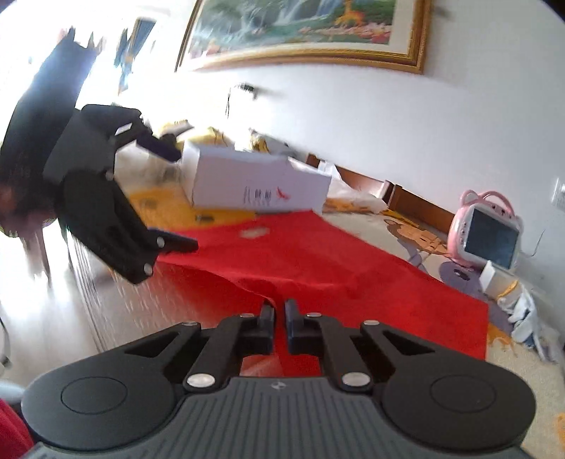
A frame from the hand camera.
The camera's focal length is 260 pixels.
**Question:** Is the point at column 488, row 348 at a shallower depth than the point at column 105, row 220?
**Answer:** no

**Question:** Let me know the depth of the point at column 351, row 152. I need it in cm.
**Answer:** around 103.0 centimetres

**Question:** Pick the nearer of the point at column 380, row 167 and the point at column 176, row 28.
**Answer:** the point at column 380, row 167

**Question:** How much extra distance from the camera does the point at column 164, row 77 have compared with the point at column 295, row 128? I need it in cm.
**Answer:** around 98.5 centimetres

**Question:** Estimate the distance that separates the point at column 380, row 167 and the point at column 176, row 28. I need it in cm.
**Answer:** around 281.2 centimetres

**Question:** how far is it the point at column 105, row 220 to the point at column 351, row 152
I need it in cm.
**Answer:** around 104.4 centimetres

